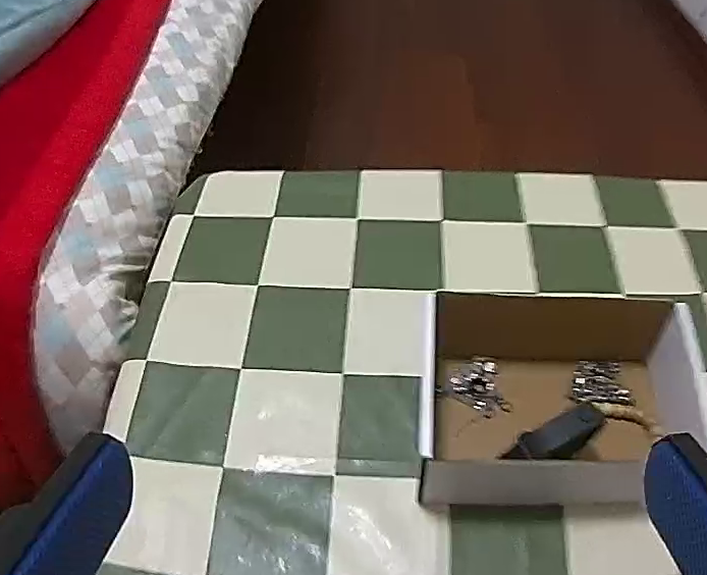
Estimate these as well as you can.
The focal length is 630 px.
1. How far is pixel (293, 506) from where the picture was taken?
37.9 centimetres.
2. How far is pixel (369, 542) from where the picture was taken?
36.2 centimetres.
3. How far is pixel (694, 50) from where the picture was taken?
155.0 centimetres.
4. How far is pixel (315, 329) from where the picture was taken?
46.8 centimetres.
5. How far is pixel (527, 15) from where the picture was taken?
171.3 centimetres.
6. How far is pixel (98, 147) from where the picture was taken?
58.2 centimetres.
